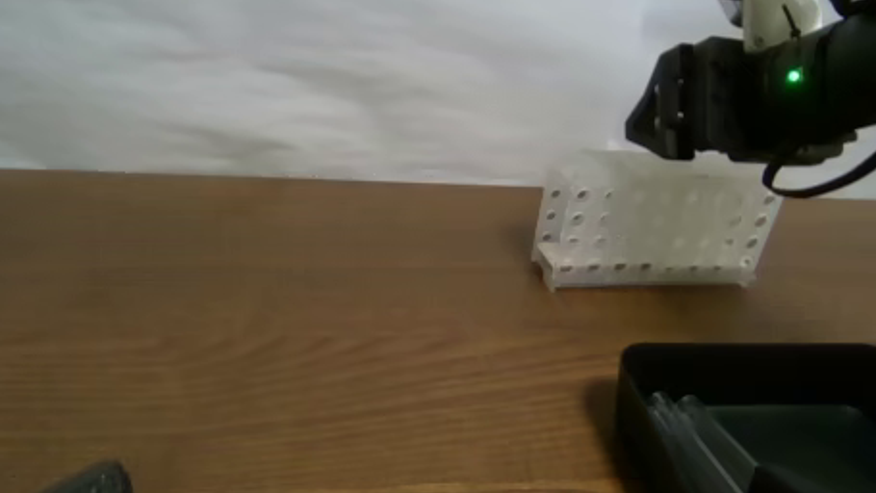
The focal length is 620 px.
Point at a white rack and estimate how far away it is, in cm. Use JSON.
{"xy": [655, 226], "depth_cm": 47.3}
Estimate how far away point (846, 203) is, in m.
0.699
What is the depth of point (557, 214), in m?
0.466
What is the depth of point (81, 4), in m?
0.522
